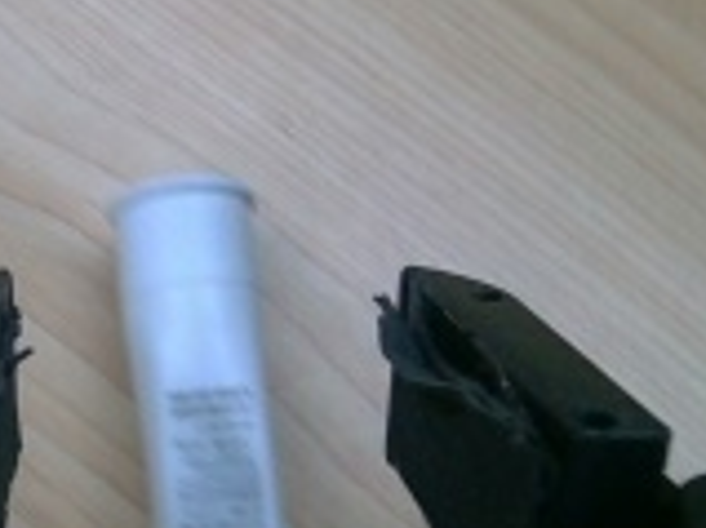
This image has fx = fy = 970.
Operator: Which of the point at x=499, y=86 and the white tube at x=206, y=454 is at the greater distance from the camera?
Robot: The point at x=499, y=86 sits farther back.
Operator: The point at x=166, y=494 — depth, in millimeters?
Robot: It's 147 mm away.
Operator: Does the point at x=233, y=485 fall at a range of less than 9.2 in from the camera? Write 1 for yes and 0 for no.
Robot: 1
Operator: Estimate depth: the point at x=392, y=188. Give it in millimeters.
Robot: That's 198 mm.
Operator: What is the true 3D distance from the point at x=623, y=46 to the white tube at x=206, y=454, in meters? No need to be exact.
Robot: About 0.13 m apart.
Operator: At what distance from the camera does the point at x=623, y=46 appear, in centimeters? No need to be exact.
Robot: I'd estimate 22 cm.
